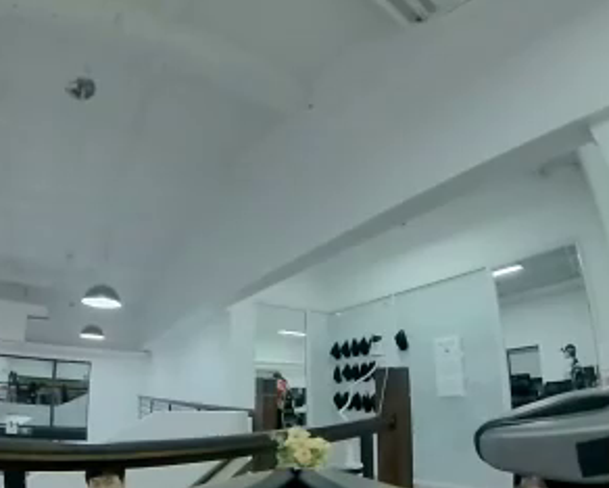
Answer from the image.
Seen from the camera, the spot at pixel 428,155 lies at a depth of 1.69 meters.
Straight-line distance, the spot at pixel 153,453 to the spot at pixel 428,155: 1.84 meters.
The distance from the spot at pixel 303,322 to the spot at pixel 265,82 is 3.16 meters.
